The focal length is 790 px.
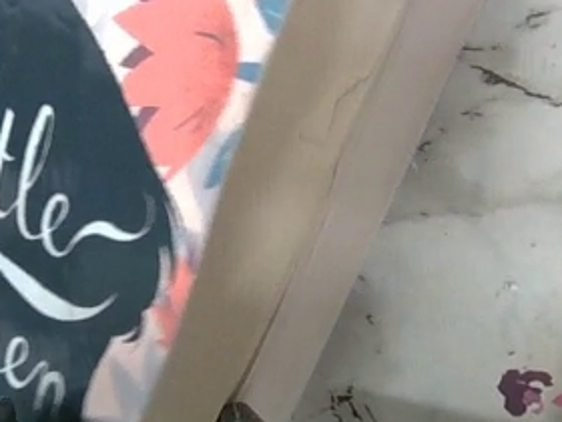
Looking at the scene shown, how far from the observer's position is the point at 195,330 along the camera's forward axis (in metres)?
0.124

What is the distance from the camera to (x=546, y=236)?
0.136 metres

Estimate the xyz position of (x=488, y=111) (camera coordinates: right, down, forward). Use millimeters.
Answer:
(33, -15, 137)

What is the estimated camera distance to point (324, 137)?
0.124m

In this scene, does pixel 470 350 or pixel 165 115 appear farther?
pixel 470 350

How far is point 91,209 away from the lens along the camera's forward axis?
0.130m

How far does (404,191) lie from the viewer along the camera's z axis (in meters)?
0.146

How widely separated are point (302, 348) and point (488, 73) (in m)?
0.056

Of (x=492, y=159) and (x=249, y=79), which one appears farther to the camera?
(x=492, y=159)

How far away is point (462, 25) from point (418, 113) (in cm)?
1.5

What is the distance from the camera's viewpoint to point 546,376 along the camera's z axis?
0.139 metres

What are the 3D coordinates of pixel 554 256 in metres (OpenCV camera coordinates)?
(0.043, 0.008, 0.135)

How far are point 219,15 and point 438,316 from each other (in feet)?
0.220

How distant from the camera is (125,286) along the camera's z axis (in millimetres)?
127

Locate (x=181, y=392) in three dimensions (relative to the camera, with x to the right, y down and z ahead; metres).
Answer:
(-0.016, 0.030, 0.129)

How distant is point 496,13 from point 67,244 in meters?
0.078

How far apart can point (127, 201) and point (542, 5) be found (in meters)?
0.069

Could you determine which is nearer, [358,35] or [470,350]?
[358,35]

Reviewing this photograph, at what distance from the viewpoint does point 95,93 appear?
128 mm

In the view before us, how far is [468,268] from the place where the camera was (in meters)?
0.143
